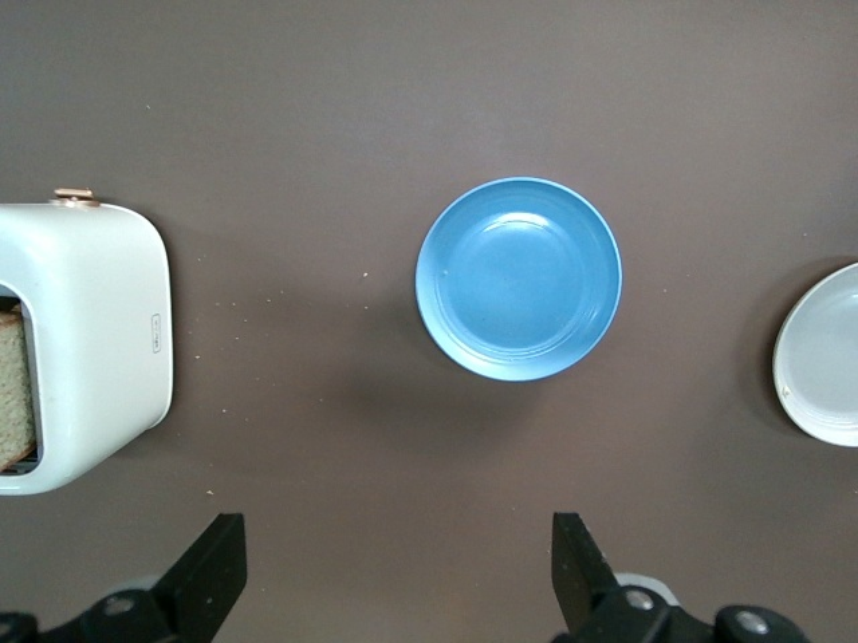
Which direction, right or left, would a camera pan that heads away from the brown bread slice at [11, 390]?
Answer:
Right
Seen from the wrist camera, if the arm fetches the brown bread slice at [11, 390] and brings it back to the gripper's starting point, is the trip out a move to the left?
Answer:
Yes
